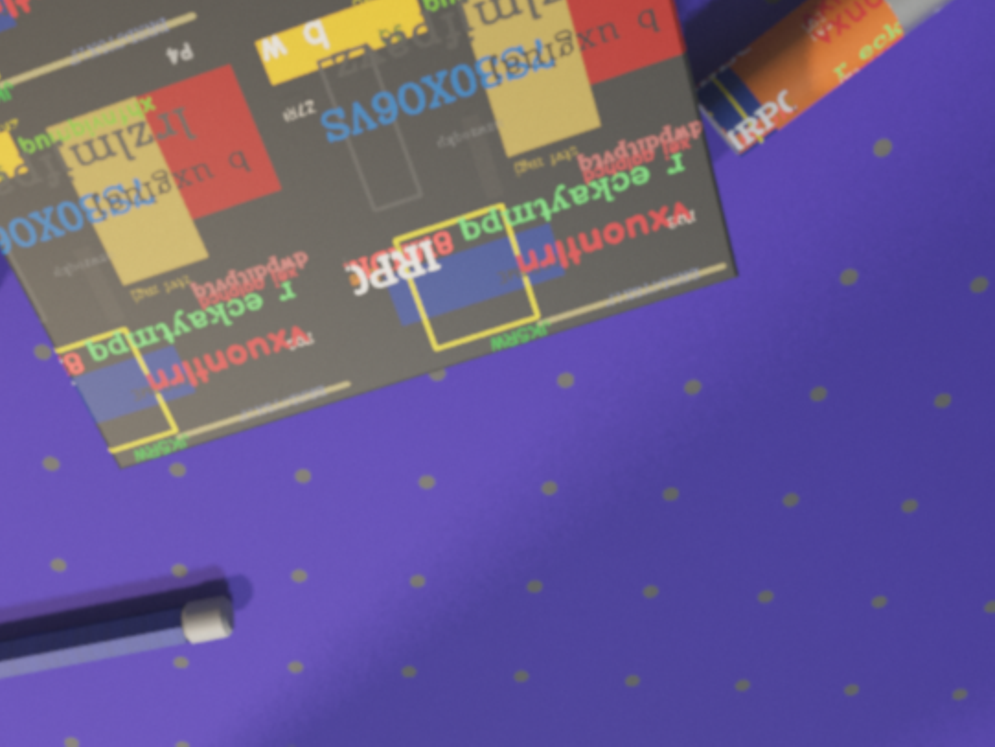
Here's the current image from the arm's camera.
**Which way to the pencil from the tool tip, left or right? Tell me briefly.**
Left, I think.

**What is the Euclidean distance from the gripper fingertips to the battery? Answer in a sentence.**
That's about 0.123 m.

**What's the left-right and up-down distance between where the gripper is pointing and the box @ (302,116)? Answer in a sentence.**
That's 0.019 m left and 0.025 m up.

